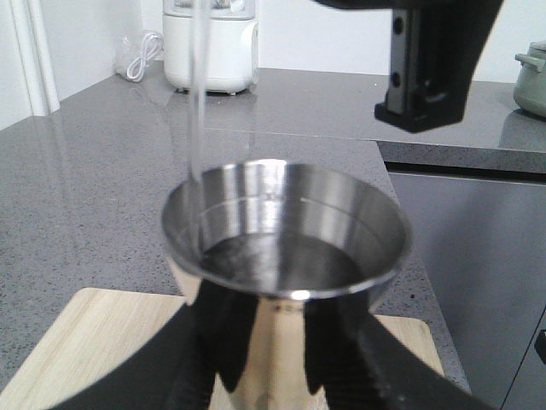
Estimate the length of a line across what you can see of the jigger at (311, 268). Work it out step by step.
Actual size ≈ 4.6 cm
Edges: (192, 314), (409, 231)
Size in the image = √((409 - 192)² + (314 - 231)²) = 232 px
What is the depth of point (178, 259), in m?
0.073
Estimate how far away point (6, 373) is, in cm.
27.6
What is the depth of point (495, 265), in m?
0.836
